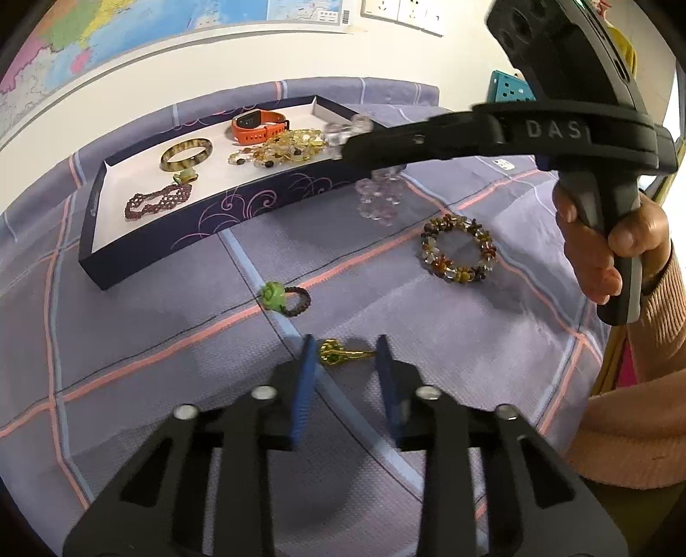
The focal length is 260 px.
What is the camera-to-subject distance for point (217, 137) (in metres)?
0.26

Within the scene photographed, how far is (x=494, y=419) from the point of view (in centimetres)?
6.2

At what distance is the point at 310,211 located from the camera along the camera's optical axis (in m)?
0.19

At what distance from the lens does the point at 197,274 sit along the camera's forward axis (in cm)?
14.7

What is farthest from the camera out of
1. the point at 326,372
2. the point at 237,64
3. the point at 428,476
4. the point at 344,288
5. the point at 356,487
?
the point at 237,64

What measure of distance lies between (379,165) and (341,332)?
8.6 centimetres

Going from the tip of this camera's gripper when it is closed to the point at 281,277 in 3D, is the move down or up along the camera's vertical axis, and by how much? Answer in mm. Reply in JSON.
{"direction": "up", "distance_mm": 34}

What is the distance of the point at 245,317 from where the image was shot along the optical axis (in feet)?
0.44

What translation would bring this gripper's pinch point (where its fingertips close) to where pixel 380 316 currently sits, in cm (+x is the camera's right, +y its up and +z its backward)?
(2.0, 1.3, -1.4)

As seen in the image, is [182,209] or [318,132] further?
[318,132]

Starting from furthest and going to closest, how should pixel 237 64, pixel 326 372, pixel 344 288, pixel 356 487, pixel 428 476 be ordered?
pixel 237 64 > pixel 344 288 > pixel 326 372 > pixel 356 487 > pixel 428 476

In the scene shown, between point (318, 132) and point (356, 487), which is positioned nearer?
point (356, 487)

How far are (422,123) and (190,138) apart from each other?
10.99 inches

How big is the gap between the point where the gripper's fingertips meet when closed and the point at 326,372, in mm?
17

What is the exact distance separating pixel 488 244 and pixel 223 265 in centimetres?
19.3

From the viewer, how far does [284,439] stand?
0.07 meters

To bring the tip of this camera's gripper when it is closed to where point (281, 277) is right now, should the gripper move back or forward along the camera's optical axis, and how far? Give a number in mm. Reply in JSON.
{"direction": "forward", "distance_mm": 23}

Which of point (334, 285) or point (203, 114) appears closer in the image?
point (334, 285)

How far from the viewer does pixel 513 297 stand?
0.528 feet

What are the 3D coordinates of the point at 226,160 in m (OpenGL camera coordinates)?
(-0.119, 0.117, -0.228)

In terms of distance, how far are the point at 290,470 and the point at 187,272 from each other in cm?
12.9

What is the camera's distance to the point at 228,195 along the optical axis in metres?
0.15

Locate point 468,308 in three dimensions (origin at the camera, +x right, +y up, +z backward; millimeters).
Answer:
(78, -20, -153)

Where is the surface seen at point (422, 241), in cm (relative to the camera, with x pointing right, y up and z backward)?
(5.7, 2.6, -18.5)

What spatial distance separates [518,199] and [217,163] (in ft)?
1.09

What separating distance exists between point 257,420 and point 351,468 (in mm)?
57

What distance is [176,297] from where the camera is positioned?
0.14 m
